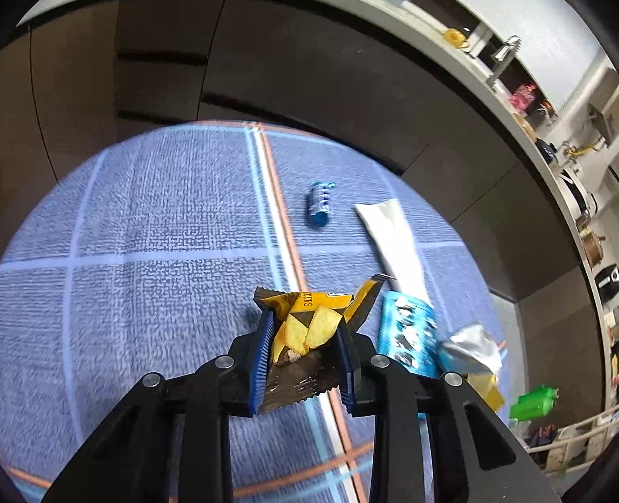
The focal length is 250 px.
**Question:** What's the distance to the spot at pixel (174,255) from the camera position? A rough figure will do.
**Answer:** 0.14 metres

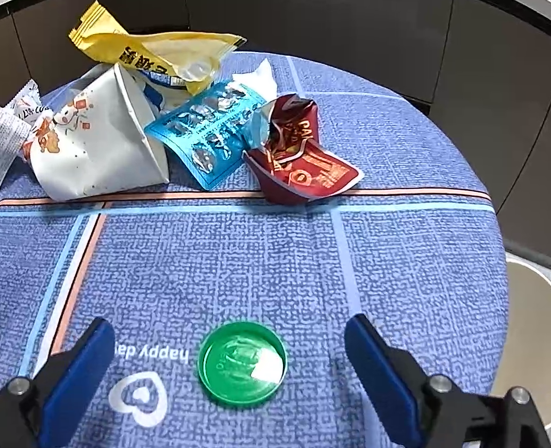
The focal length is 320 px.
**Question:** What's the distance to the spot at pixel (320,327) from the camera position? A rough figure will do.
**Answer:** 0.14 metres

